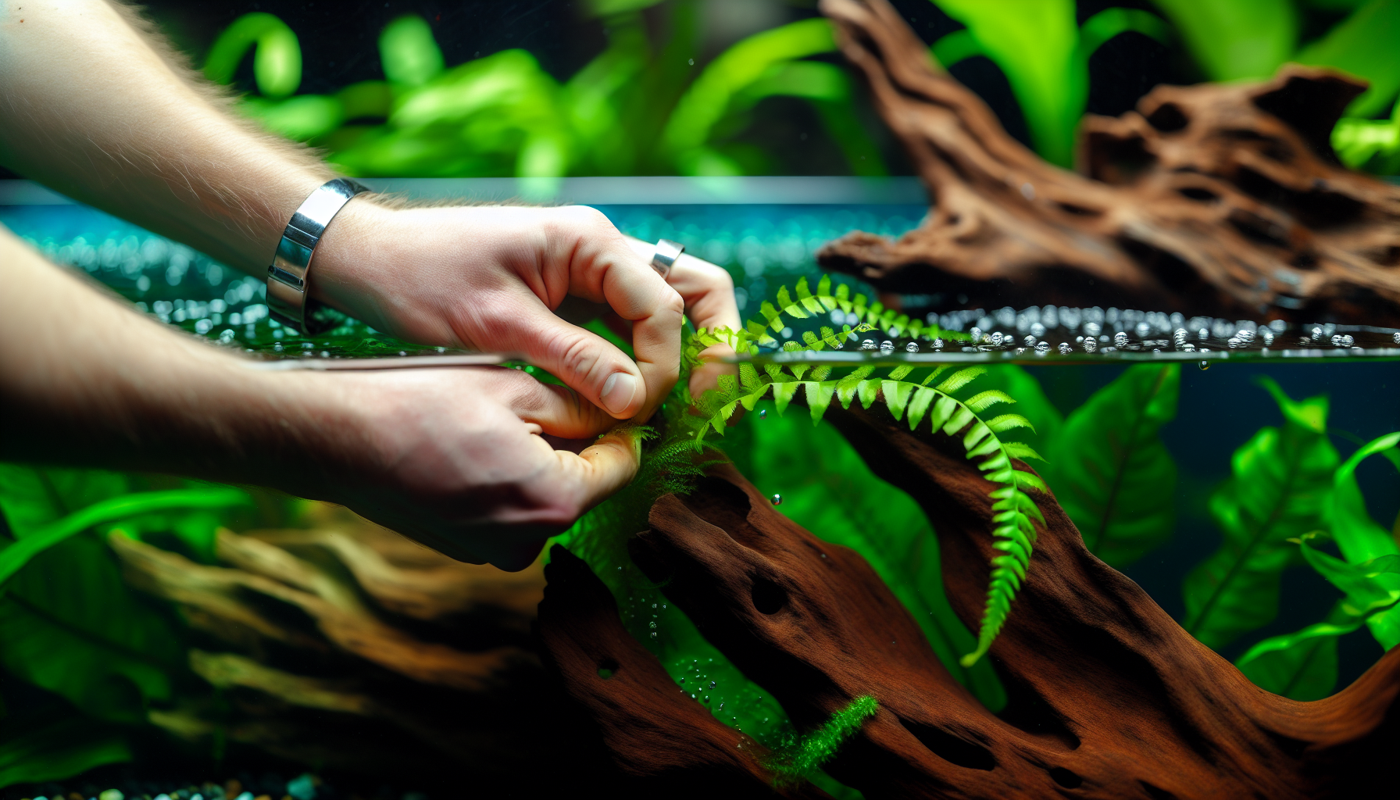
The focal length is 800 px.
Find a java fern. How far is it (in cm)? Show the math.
Position in the image: (899, 405)
Edge pixels: (751, 321), (1042, 523)
Span in the image = sqrt((1042 - 751)^2 + (523 - 321)^2) = 354 px
Real span: about 13.0 cm
Depth = focal length * real span / span in the image = 800 * 13.0 / 354 = 29.4 cm
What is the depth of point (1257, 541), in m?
0.366
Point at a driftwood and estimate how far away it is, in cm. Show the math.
Position in the image: (366, 657)
Edge pixels: (126, 577), (601, 758)
Span in the image = sqrt((601 - 126)^2 + (758 - 577)^2) = 508 px
Real span: about 21.2 cm
Depth = focal length * real span / span in the image = 800 * 21.2 / 508 = 33.4 cm
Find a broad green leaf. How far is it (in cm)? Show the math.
Position in the image: (866, 528)
Edge pixels: (756, 416), (1002, 702)
Span in the image = sqrt((1002 - 756)^2 + (702 - 416)^2) = 377 px
Real span: about 16.9 cm
Depth = focal length * real span / span in the image = 800 * 16.9 / 377 = 35.9 cm
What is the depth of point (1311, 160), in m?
0.512
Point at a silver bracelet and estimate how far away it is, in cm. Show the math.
Position in the image: (301, 254)
Edge pixels: (280, 321), (335, 178)
Span in the image = sqrt((335 - 280)^2 + (321 - 178)^2) = 153 px
Real span: about 6.0 cm
Depth = focal length * real span / span in the image = 800 * 6.0 / 153 = 31.4 cm
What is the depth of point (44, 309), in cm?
20.2
